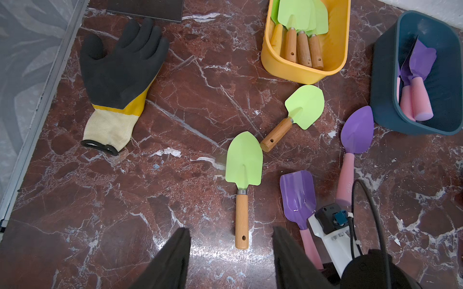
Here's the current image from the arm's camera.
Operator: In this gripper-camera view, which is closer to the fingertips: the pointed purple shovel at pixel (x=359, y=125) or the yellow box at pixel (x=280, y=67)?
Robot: yellow box
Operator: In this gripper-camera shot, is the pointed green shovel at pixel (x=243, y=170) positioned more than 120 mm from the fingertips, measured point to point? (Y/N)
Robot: Y
